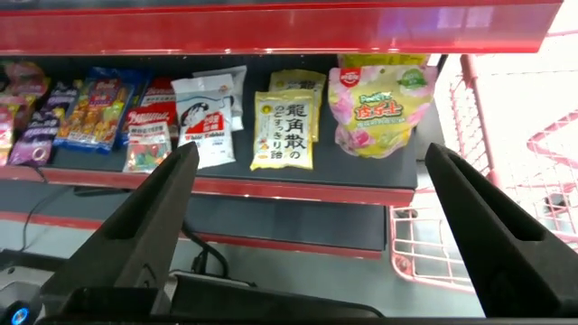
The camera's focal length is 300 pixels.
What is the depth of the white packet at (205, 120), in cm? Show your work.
Real size ≈ 20.6 cm
Opposite edges: (201, 77), (211, 166)
Apparent size = √((211 - 201)² + (166 - 77)²) = 90 px
Distance = focal length · real size / apparent size = 300 · 20.6 / 90 = 68.7 cm
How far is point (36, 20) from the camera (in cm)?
26.2
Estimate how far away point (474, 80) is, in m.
0.412
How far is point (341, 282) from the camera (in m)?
0.957
